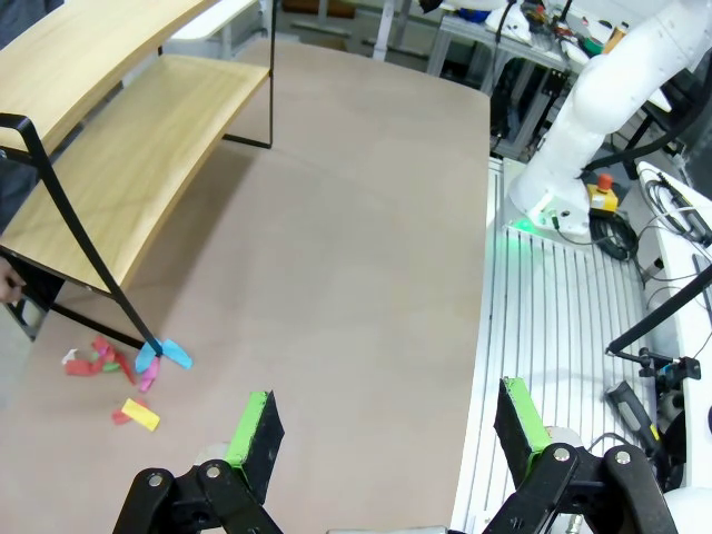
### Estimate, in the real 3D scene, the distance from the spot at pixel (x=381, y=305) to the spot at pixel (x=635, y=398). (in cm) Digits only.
56

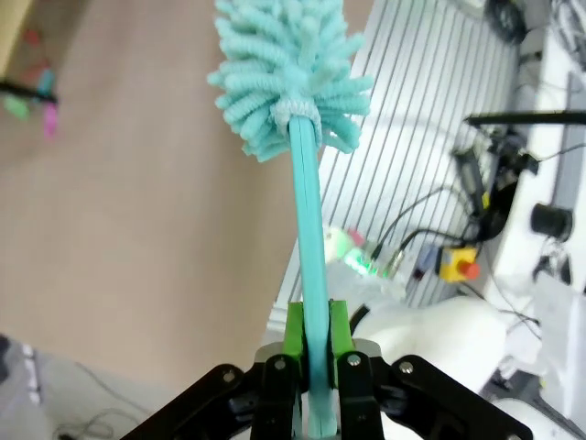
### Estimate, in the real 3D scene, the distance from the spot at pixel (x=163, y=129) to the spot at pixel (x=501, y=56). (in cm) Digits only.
84

